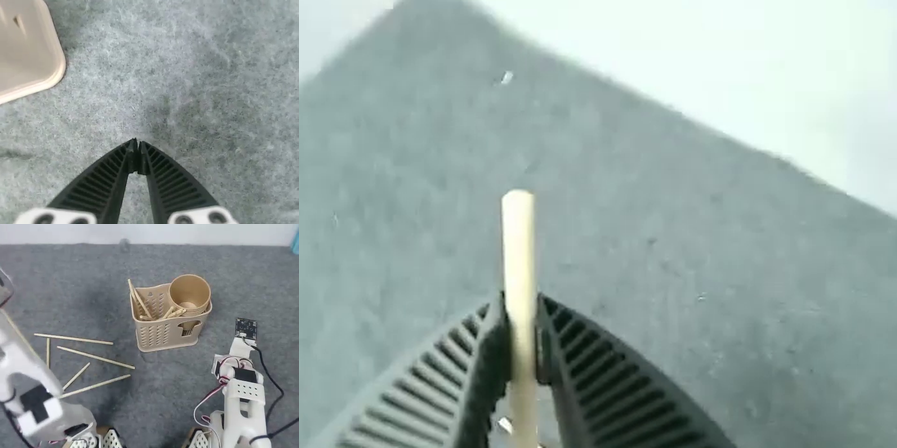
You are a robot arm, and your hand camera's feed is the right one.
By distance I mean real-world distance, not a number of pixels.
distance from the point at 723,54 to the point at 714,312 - 17.9 centimeters
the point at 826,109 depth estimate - 40.4 centimeters
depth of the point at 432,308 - 37.9 centimeters
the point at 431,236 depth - 39.5 centimeters
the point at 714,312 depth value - 36.4 centimeters
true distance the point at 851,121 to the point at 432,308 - 30.4 centimeters
